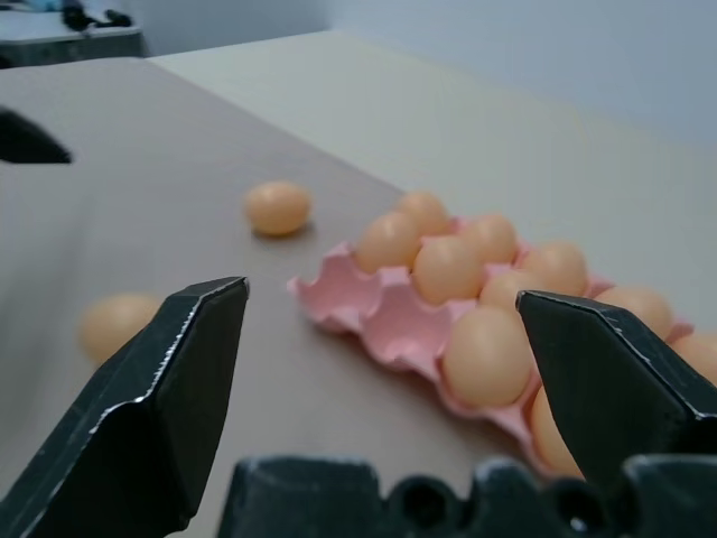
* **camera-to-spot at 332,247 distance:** 13.4 inches
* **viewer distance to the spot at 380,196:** 15.9 inches
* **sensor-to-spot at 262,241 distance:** 13.4 inches
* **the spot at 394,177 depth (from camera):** 17.2 inches
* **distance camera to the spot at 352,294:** 10.7 inches
